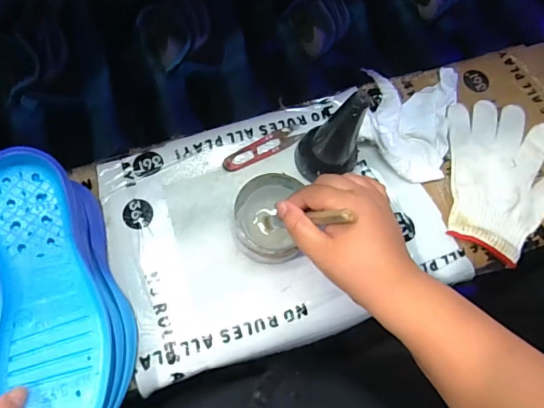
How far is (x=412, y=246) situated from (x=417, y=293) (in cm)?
16.4

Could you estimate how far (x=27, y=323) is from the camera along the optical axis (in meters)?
0.347

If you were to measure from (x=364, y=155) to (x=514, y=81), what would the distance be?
0.823 feet

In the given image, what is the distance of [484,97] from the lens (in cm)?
57.7

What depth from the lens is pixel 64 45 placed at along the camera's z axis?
547mm

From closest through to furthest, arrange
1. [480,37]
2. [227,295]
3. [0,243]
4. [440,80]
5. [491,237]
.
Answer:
[0,243]
[227,295]
[491,237]
[440,80]
[480,37]

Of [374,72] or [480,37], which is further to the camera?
[480,37]

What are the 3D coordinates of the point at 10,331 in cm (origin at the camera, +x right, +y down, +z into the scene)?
(-20.7, 10.0, 34.0)

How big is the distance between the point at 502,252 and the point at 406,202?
11.5cm

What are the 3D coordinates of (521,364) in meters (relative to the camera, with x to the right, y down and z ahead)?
(0.166, 0.106, 0.309)

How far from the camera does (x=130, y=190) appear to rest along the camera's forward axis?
0.473 metres

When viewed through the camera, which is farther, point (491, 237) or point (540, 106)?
point (540, 106)

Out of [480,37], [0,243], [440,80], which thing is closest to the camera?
[0,243]

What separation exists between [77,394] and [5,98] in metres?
0.375

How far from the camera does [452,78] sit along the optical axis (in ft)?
1.822

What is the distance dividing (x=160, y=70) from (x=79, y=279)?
0.311 meters

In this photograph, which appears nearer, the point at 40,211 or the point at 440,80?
the point at 40,211

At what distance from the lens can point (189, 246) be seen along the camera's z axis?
463 millimetres

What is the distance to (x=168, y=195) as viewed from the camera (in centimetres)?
47.6

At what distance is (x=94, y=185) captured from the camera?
472mm

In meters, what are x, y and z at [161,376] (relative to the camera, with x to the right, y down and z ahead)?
(-0.108, 0.165, 0.427)

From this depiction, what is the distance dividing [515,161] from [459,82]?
121 mm

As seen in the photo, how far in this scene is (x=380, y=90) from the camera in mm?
547
